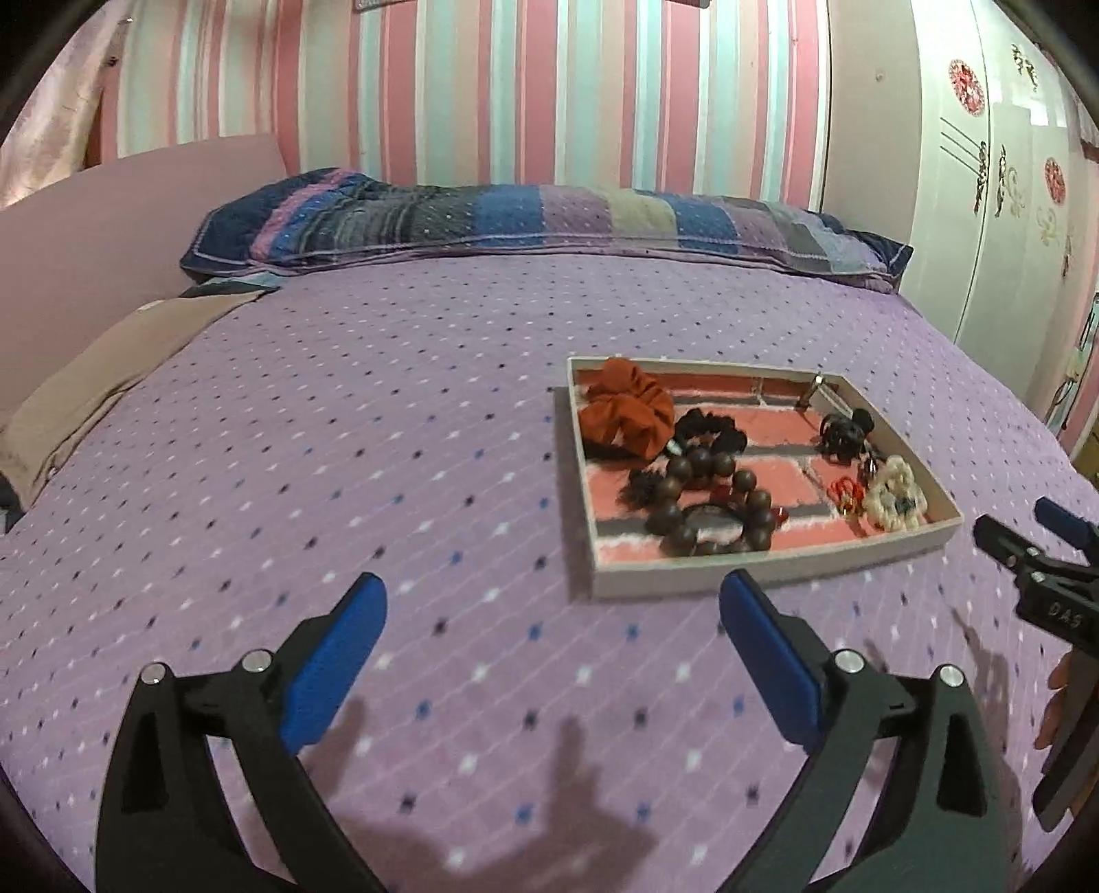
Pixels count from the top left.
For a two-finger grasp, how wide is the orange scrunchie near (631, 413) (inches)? 3.1 inches.
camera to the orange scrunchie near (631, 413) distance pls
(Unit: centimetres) 29.8 centimetres.
